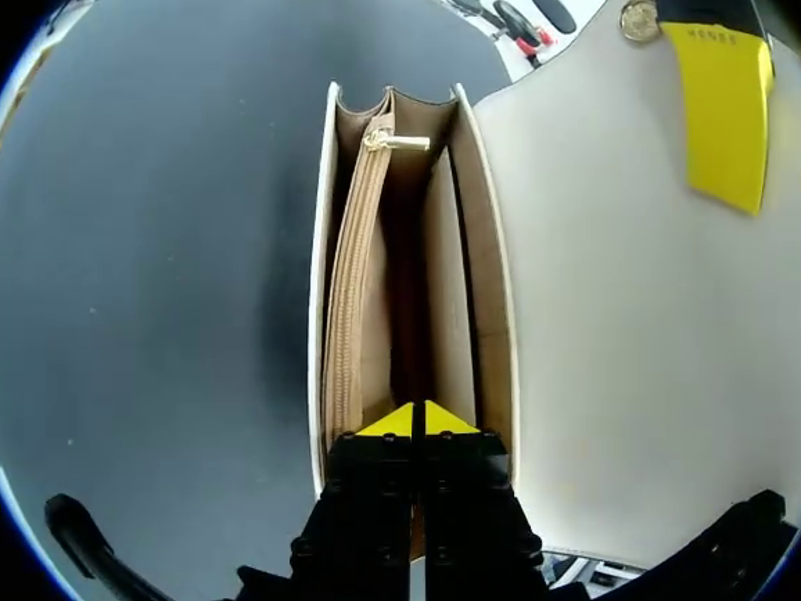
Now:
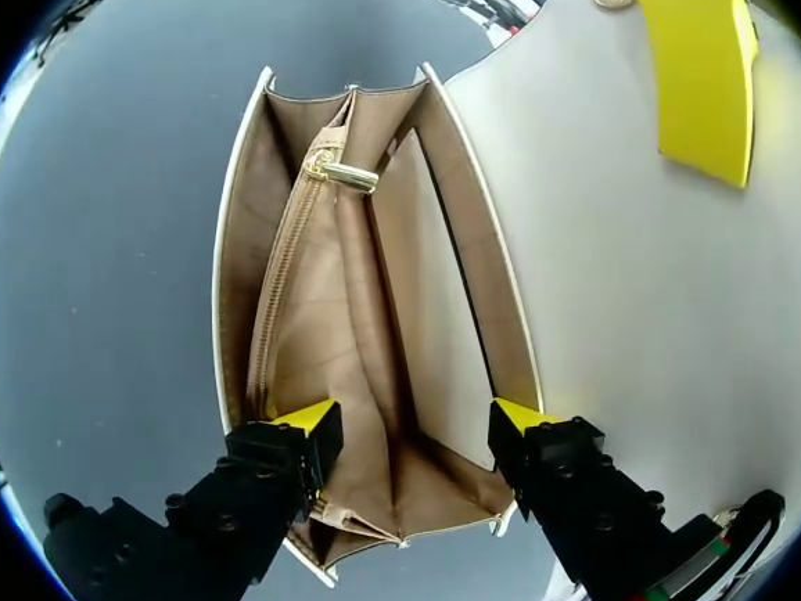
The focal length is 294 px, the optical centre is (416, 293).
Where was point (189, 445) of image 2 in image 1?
[212, 445]
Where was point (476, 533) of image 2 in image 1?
hidden
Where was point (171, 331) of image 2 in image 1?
[199, 337]
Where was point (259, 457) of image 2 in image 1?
on the gripper
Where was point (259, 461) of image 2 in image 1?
on the gripper
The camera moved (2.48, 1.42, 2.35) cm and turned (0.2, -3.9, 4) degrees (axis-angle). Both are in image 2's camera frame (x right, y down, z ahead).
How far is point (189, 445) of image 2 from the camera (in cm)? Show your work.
Same point in image 1: (212, 445)
Lens distortion: too large to triangulate
Depth by eye ≈ 12.1 cm
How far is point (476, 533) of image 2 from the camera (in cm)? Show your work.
Same point in image 1: hidden, so can't triangulate
Depth by eye ≈ 22.6 cm
